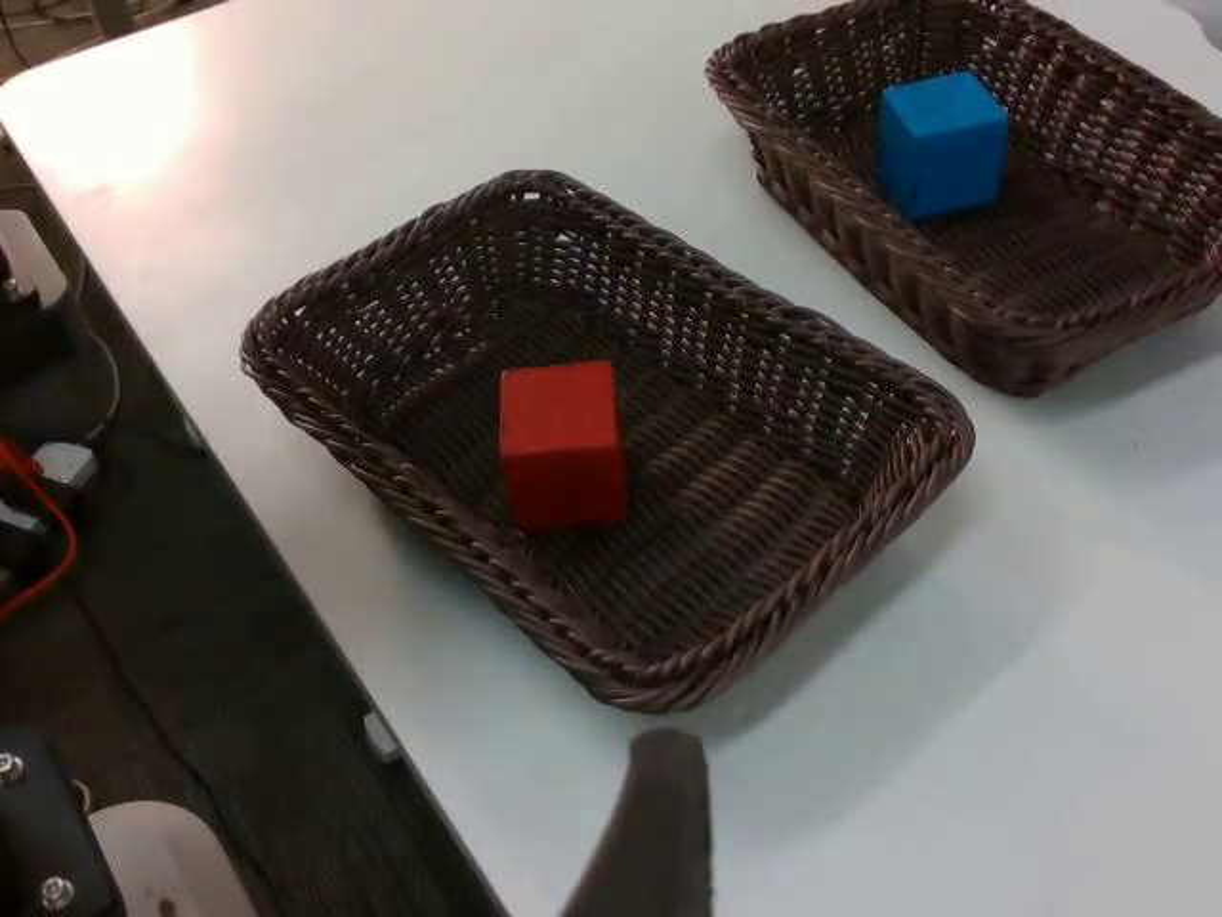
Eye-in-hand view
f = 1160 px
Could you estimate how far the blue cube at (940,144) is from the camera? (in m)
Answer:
0.592 metres
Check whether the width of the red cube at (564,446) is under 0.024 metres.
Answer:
no
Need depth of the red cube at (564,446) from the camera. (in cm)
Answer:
46.5 centimetres
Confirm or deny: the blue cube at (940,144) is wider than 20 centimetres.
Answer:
no
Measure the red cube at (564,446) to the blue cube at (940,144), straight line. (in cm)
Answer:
27.4 centimetres
